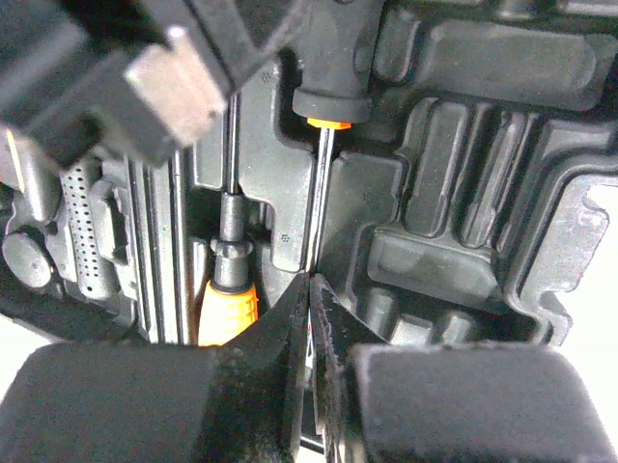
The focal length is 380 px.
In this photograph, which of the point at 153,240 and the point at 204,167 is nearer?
the point at 204,167

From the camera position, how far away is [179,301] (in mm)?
167

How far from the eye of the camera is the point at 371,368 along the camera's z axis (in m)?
0.033

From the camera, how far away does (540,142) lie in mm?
102

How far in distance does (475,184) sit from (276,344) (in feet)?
0.248

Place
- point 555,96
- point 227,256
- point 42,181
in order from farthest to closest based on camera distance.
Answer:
point 42,181 → point 227,256 → point 555,96

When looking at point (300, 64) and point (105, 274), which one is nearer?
point (300, 64)

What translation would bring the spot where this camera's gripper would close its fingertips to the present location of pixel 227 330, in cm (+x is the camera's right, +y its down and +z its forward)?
(-3.5, 2.1, 0.9)

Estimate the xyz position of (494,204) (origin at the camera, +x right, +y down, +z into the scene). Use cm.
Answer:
(5.5, -0.9, 11.3)

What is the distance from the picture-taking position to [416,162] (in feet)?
0.366

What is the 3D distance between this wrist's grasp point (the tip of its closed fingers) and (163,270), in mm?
64

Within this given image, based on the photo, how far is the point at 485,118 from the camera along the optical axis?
0.342 feet

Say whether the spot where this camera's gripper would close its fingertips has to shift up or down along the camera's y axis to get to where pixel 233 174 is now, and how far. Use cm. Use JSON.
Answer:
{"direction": "up", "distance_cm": 4.0}

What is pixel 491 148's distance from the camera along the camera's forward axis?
0.351ft

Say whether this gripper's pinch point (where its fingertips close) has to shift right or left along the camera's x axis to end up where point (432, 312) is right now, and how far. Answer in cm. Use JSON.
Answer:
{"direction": "right", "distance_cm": 4.3}

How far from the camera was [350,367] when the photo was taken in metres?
0.039

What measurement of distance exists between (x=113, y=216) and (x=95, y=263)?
0.033m

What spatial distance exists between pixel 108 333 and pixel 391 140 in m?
0.187

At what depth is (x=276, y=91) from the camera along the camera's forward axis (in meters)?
0.114

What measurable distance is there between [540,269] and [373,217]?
53 millimetres

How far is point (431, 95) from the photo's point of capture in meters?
0.108

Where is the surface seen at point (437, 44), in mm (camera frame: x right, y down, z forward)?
(33, -50, 98)

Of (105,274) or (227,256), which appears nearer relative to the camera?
(227,256)

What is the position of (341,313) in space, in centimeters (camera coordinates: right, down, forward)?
(0.8, 2.1, 10.0)

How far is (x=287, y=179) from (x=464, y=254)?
63 millimetres

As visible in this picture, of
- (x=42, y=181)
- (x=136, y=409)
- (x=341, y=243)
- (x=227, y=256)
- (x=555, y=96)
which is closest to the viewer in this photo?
(x=136, y=409)
